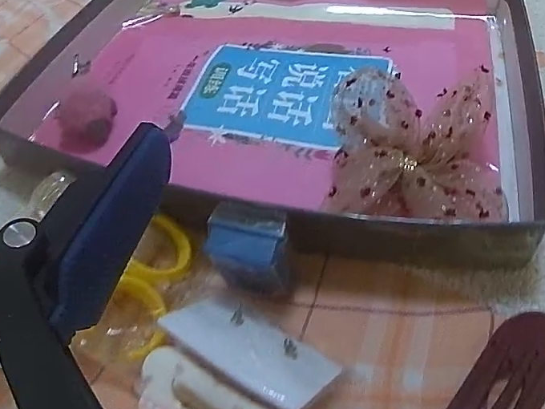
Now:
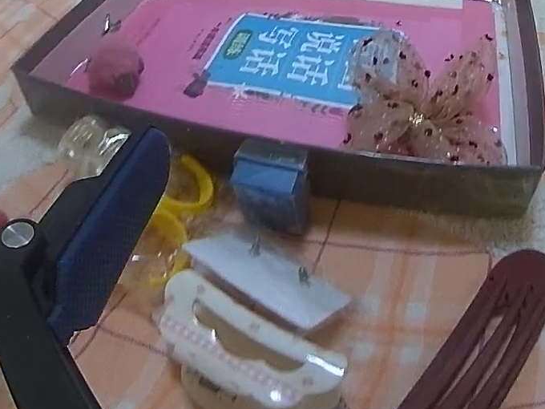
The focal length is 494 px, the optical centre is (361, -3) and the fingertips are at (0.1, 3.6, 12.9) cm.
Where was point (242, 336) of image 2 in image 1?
out of view
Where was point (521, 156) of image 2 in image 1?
[523, 203]
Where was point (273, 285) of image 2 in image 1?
[257, 359]
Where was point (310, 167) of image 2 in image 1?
[291, 231]
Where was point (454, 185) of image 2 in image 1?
[450, 241]
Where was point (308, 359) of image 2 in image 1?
out of view
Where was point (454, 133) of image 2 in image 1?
[450, 181]
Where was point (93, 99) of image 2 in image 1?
[61, 154]
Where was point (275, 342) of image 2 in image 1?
out of view
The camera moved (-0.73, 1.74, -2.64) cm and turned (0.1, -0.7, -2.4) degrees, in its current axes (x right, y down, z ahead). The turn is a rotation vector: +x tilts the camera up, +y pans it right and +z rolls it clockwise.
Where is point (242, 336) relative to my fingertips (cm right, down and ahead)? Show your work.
Match in image 1: out of view, so can't triangulate
Depth ≈ 13.9 cm
Right of the camera ≈ -4.2 cm
Down from the camera ≈ 11.9 cm
Offset = (right, down, depth) - fingertips = (-4.2, 11.9, 13.9) - (0.1, 3.6, 12.9) = (-4.3, 8.3, 1.0) cm
Would closing now pinch that exact spot? no
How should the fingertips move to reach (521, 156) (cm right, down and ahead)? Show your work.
Match in image 1: (523, 203)
Lens distortion: too large to triangulate
Depth ≈ 23.8 cm
Right of the camera ≈ 8.3 cm
Down from the camera ≈ 8.3 cm
Offset = (right, down, depth) - fingertips = (8.3, 8.3, 23.8) - (0.1, 3.6, 12.9) = (8.2, 4.7, 10.9) cm
Would closing now pinch that exact spot? no
